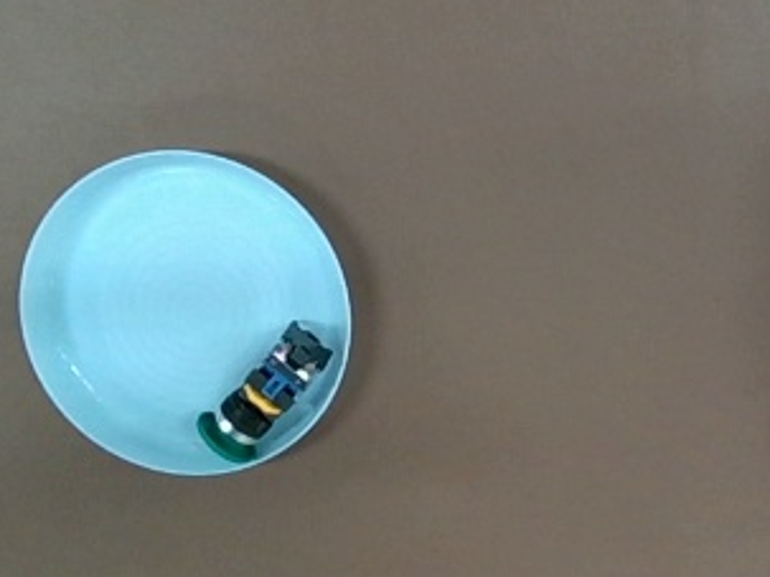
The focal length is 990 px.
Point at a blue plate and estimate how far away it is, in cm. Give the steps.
Position in the image: (168, 268)
Endpoints: (21, 312), (349, 312)
Apparent size = 349 - 21 = 328 px
Physical size ~ 18.5 cm
Distance from the camera = focal length * physical size / apparent size = 990 * 18.5 / 328 = 55.8 cm
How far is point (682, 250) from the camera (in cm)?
55.4
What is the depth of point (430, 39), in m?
0.54
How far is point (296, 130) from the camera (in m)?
0.55
